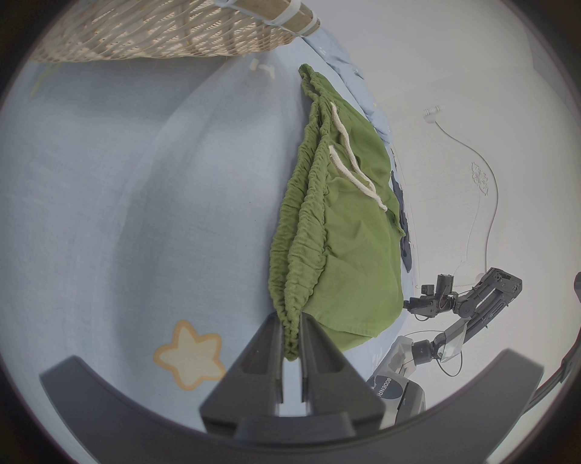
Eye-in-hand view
Relative to the camera, pixel [413, 239] sits at a depth of 0.814 m.
The distance between the lens and pixel [249, 145] is 0.103 m.
Looking at pixel [418, 266] and pixel [221, 120], the camera sits closer to pixel [221, 120].
The estimated depth of pixel [168, 160] from the camera is 0.064 m.
The estimated distance from pixel [418, 266] to pixel [209, 119] is 1.088 m.
As the crow flies, pixel [413, 239] to pixel [221, 120] is 1.090 m.
